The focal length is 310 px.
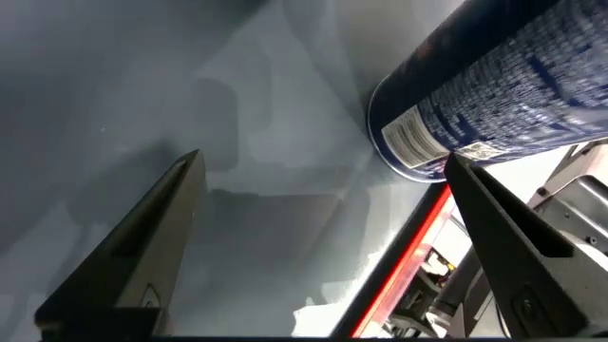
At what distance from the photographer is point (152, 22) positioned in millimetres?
161

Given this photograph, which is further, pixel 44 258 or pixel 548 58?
pixel 44 258

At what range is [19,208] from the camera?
0.136 metres

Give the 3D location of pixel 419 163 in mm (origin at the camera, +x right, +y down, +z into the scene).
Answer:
(57, -6, 153)

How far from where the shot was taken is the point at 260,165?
0.508 ft

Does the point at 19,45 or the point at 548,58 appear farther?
the point at 19,45

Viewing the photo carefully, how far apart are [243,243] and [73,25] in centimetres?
14.0

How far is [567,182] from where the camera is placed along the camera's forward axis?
363 millimetres

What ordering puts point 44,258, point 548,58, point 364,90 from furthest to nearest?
1. point 364,90
2. point 44,258
3. point 548,58

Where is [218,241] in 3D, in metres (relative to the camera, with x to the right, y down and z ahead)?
(-0.039, 0.030, 0.145)

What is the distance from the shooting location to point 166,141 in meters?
0.151

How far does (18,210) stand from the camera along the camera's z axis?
13.6 centimetres

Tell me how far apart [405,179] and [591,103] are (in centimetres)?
8.9

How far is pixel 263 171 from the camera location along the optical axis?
0.154 meters

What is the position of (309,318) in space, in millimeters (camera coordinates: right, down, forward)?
(3, 66, 144)

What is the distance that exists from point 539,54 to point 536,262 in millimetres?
57

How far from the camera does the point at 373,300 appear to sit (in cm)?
14.9

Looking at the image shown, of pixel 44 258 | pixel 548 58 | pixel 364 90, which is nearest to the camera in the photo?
pixel 548 58

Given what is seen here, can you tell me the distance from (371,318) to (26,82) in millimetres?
200

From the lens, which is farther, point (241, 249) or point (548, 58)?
point (241, 249)

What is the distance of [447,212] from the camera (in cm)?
16.9

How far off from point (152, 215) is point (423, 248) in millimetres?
132

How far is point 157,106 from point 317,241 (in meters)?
0.103
